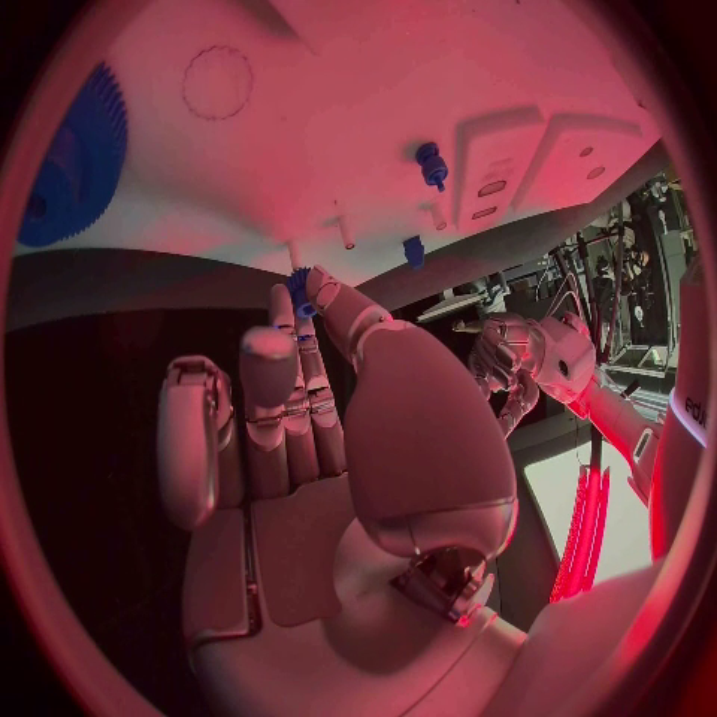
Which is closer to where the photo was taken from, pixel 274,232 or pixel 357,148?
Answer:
Pixel 357,148
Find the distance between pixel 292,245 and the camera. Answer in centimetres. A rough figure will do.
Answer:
14 cm
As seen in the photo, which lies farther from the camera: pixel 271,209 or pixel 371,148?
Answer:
Pixel 271,209
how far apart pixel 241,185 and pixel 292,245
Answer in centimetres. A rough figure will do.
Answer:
7 cm
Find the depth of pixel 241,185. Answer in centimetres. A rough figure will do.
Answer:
8 cm
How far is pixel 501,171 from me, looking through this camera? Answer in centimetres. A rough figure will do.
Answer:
9 cm
